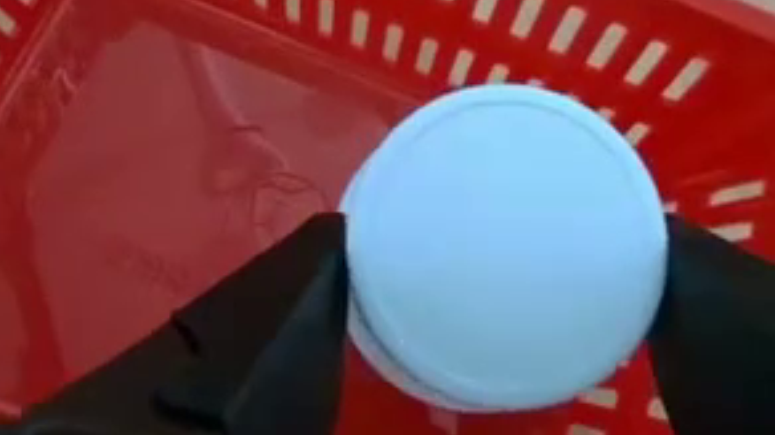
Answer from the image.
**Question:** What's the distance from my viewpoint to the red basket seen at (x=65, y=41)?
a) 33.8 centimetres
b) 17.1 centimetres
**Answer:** b

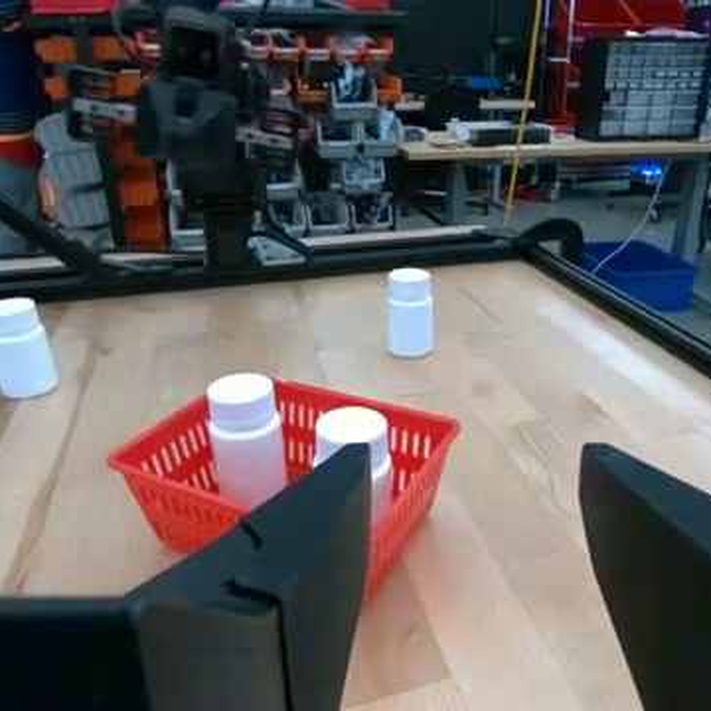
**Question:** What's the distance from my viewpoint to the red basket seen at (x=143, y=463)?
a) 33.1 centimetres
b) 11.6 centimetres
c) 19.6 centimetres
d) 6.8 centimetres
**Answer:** a

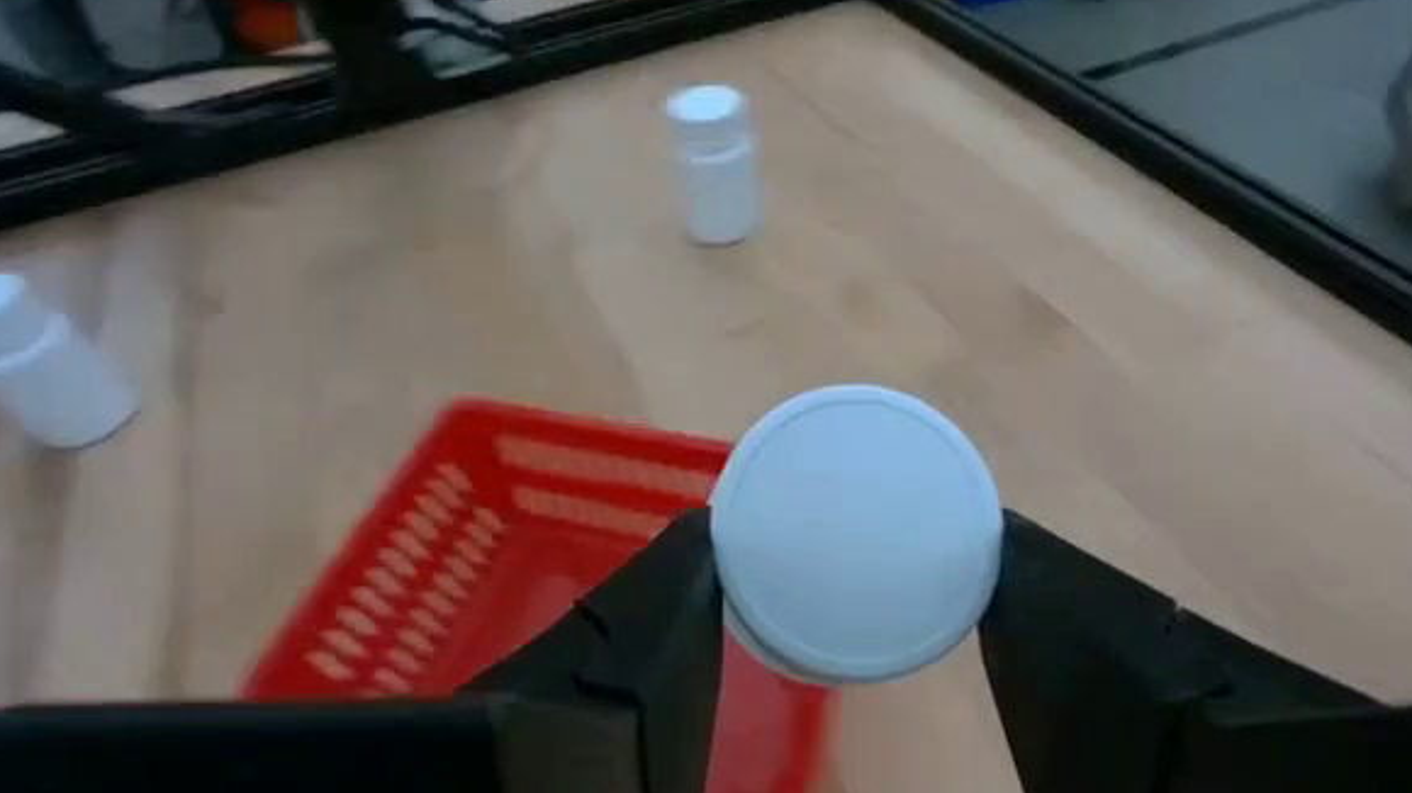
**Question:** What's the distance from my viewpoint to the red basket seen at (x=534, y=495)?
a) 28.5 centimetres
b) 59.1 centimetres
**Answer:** a

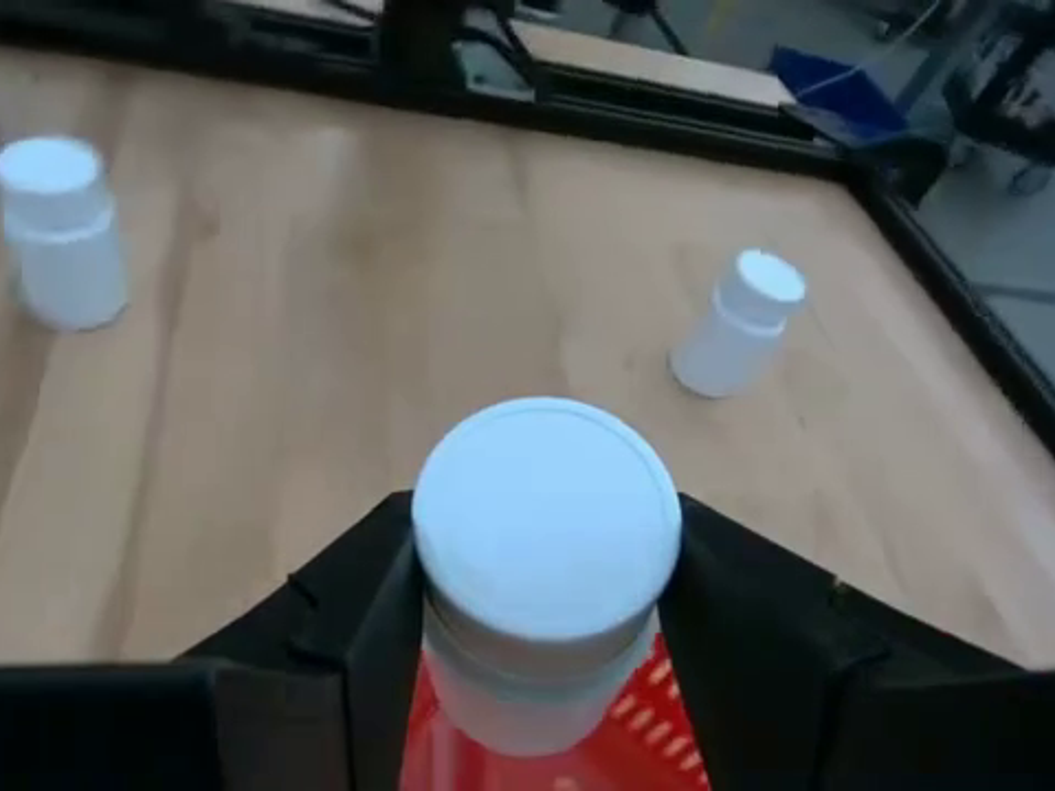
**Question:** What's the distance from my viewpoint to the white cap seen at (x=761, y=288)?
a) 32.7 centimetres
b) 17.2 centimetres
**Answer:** a

